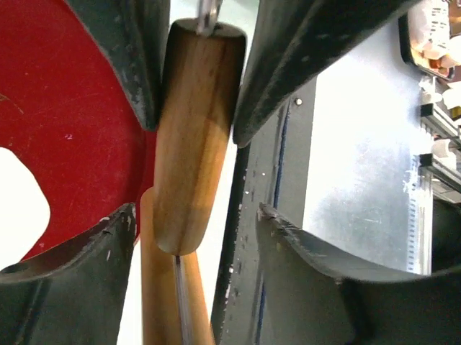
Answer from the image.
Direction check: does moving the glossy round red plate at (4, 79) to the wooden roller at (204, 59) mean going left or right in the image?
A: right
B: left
A

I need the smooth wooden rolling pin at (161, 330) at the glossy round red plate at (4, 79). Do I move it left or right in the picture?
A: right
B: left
B

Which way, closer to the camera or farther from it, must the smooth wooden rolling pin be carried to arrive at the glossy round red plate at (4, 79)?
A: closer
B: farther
B

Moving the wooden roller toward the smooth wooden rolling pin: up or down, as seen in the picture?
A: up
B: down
B

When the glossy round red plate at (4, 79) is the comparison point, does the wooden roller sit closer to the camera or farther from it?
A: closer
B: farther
A

